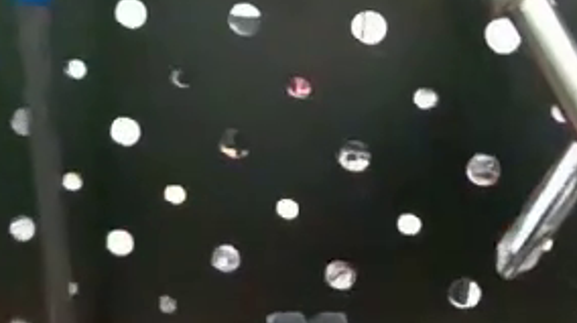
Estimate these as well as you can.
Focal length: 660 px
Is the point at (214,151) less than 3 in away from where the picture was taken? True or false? false
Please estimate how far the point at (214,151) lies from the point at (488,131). 2.2 in
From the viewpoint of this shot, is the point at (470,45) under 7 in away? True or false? true
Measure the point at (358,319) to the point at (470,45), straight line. 2.3 in
